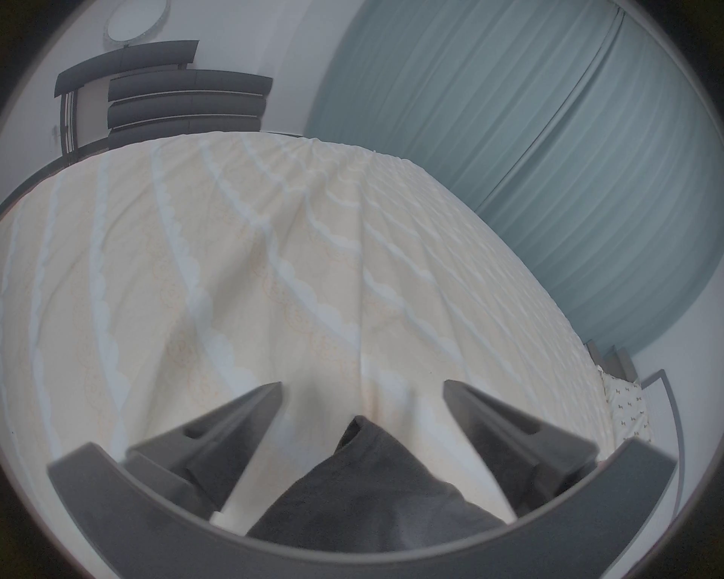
- what is distance between the surface at [405, 271] and the surface at [352, 174]
Roughly is fine.
- 10 inches
- What depth would a depth sensor at the camera report for the surface at [361, 350]? Roughly is fine.
- 6 inches
- I'd like the distance from the camera to the surface at [352, 174]. Roughly is fine.
- 14 inches
- please estimate depth for the surface at [217, 366]
Roughly is fine.
- 4 inches
- Give me the depth of the surface at [402, 140]. Roughly is fine.
- 45 inches
- Taking 2 inches as the threshold, is the surface at [232, 304] beyond it from the camera? Reply YES or NO.
- YES
- For this image, is the surface at [436, 249] less than 31 inches away from the camera? Reply YES or NO.
- YES
- Let me know the depth of the surface at [405, 271]. Roughly is fine.
- 9 inches
